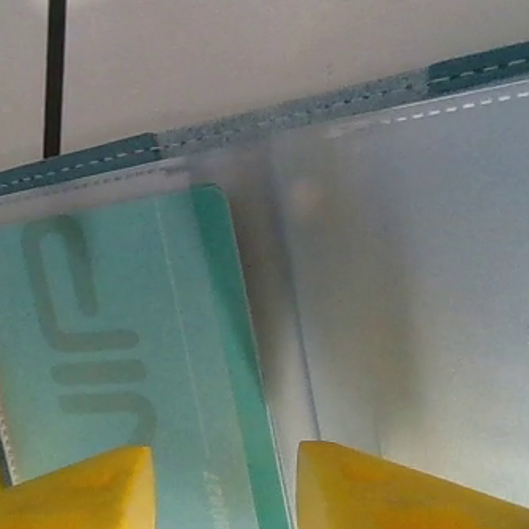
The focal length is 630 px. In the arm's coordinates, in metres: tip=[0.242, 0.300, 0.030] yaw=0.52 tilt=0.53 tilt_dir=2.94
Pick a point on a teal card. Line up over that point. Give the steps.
Teal card: at (116, 335)
Going straight down, the gripper lands at: (249, 446)
Offset right in the picture ≈ -0.023 m
Offset up in the picture ≈ 0.018 m
Picture right, in the arm's axes = (cos(yaw), sin(yaw)) = (cos(0.52), sin(0.52)) = (0.868, 0.497)
Picture up, in the arm's axes = (-sin(yaw), cos(yaw)) = (-0.497, 0.868)
Move = offset right · picture right + offset up · picture up = -0.023 · (0.868, 0.497) + 0.018 · (-0.497, 0.868) = (-0.029, 0.004) m
Goal = tip + move = (0.242, 0.300) + (-0.029, 0.004) = (0.213, 0.304) m
Distance to move = √((-0.029)² + 0.004²) = 0.029 m
Lined up to begin with (within 0.02 m)? 0.029 ≥ 0.02, so no
